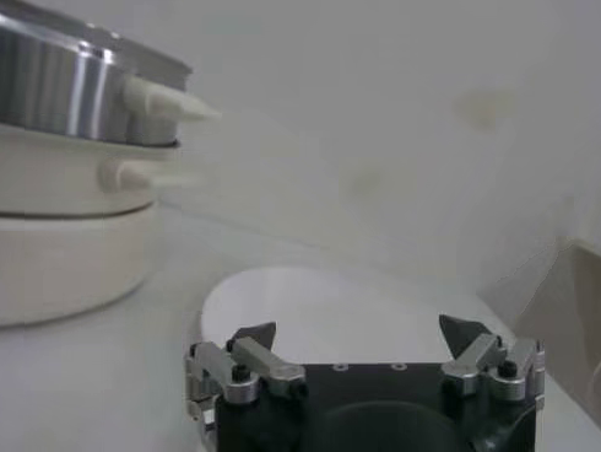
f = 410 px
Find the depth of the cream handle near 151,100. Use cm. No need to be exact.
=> 30
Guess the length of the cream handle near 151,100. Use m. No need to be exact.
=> 0.08
